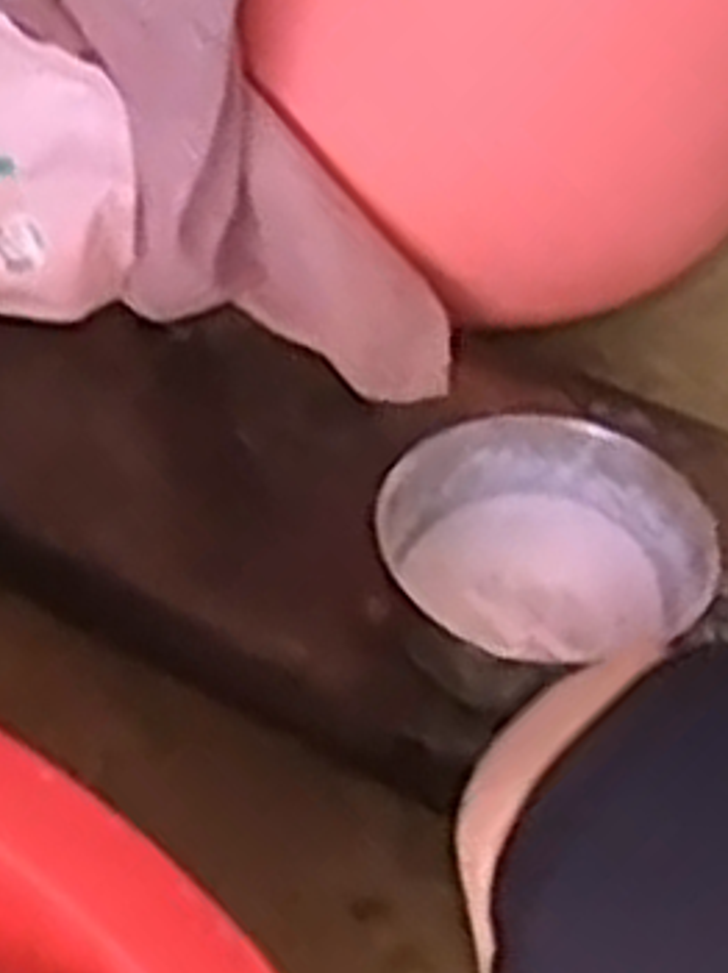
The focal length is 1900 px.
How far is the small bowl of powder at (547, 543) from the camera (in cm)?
82.5
